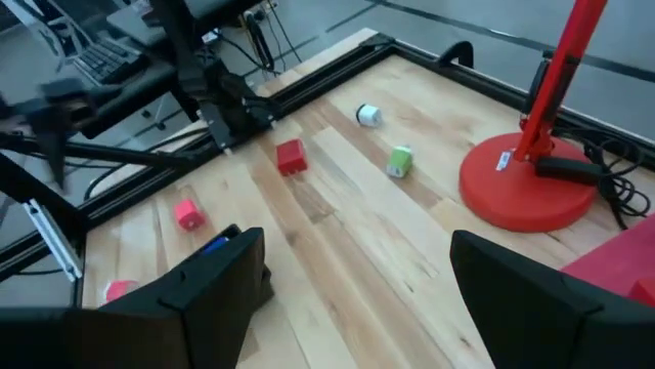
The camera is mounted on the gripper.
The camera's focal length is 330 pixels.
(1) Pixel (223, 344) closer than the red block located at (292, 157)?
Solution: yep
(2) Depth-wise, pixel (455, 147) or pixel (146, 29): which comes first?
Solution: pixel (455, 147)
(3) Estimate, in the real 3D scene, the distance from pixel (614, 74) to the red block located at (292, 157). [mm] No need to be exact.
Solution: 2131 mm
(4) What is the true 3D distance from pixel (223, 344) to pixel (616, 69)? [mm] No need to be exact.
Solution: 2485 mm
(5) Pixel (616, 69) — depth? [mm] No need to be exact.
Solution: 1824 mm
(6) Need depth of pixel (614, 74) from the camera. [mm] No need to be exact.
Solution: 1802 mm
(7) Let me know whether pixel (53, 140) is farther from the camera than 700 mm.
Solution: nope
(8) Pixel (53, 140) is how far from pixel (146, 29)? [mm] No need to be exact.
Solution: 815 mm
